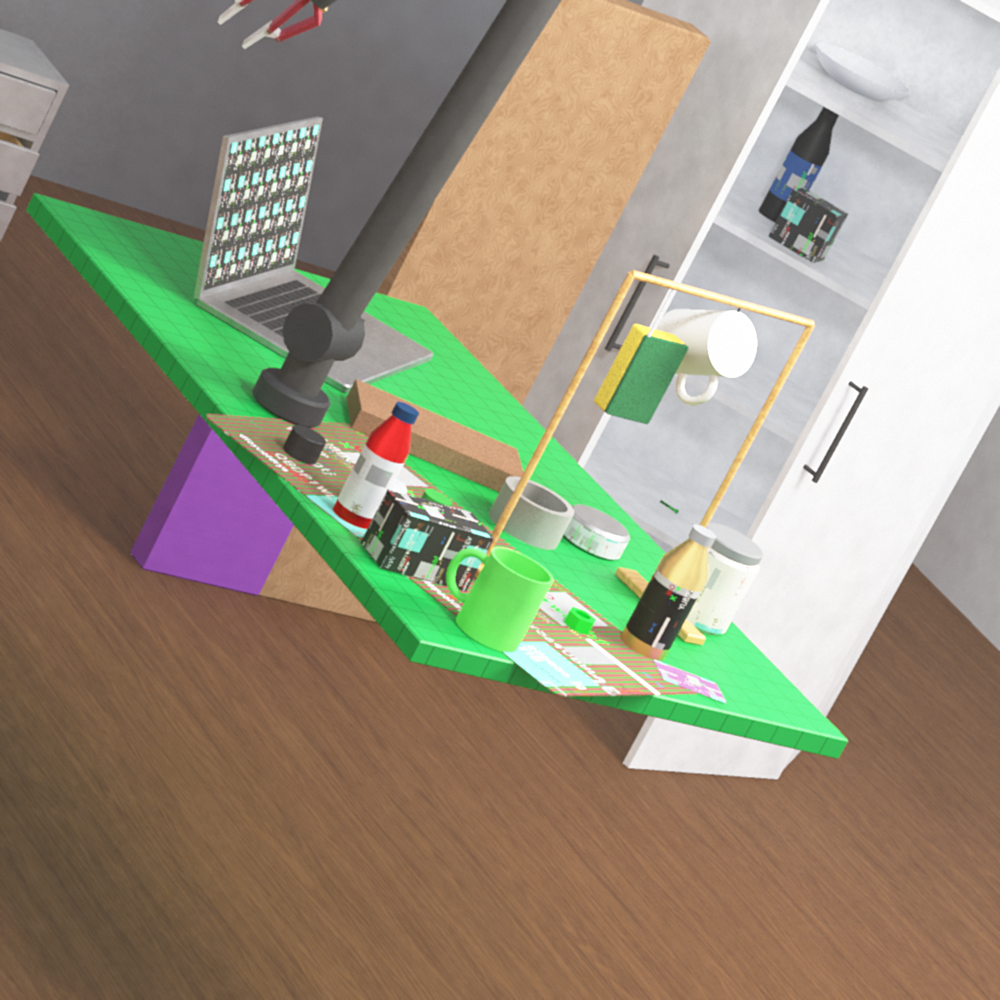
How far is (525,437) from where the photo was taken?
18.519ft

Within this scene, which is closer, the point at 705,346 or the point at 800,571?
the point at 705,346

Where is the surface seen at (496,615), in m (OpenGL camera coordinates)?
(-0.004, -0.130, -4.815)

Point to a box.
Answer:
(438,438)

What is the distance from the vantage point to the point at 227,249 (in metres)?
5.530

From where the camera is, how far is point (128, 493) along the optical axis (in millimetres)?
6802

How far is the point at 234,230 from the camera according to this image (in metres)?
5.536

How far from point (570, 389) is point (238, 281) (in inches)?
30.62

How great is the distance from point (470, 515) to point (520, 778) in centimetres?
155.9

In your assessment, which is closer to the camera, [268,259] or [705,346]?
[705,346]

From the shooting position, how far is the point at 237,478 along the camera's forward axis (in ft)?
21.386

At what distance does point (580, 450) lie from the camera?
676.3 centimetres

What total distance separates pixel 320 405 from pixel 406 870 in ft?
3.156

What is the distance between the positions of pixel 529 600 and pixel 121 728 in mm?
1262

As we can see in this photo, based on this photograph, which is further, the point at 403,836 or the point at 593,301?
the point at 593,301

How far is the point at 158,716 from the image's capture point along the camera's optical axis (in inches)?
237.45

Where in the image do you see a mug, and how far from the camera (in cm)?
(710,346), 502.4 cm

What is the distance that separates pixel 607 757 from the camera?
265.44 inches

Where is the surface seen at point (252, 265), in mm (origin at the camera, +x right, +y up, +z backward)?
(-325, 308, -5636)
